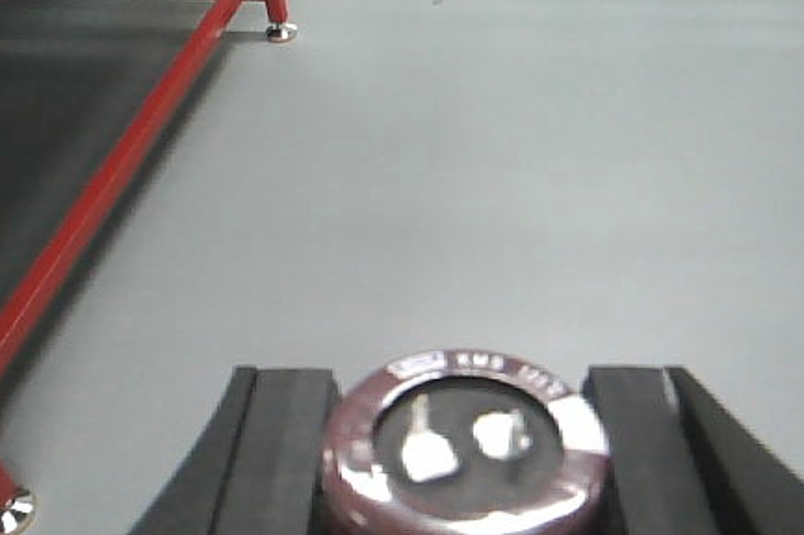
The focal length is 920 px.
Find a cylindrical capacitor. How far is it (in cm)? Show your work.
Pixel: (465, 461)
Edge pixels: (327, 506), (596, 506)
Size in pixels = 596 - 327 = 269 px
Real size ≈ 2.8 cm
Distance = focal length · real size / size in pixels = 920 · 2.8 / 269 = 9.6 cm
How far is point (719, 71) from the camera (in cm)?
207.8
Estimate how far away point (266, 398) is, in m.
0.113
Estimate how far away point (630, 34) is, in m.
2.213
